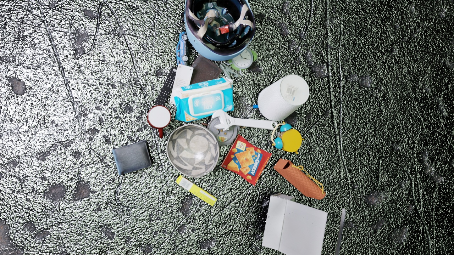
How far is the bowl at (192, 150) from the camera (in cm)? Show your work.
Endpoints: (192, 123), (192, 177)
True span ≈ 17.7 cm
Apparent span = 177 − 123 = 54 px
Focal length ≈ 330 px
Depth = focal length × true span / apparent span = 330 × 17.7 / 54 = 108.2 cm
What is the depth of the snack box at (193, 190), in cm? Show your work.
Endpoints: (177, 178), (215, 202)
True span ≈ 15.4 cm
Apparent span = √((215 − 177)² + (202 − 178)²) = 45 px
Depth = focal length × true span / apparent span = 330 × 15.4 / 45 = 112.9 cm
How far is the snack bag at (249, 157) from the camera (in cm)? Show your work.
Endpoints: (229, 149), (264, 168)
True span ≈ 13.9 cm
Apparent span = √((264 − 229)² + (168 − 149)²) = 40 px
Depth = focal length × true span / apparent span = 330 × 13.9 / 40 = 114.7 cm
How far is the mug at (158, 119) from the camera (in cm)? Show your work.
Endpoints: (160, 105), (160, 138)
True span ≈ 10.8 cm
Apparent span = 138 − 105 = 33 px
Depth = focal length × true span / apparent span = 330 × 10.8 / 33 = 108.0 cm
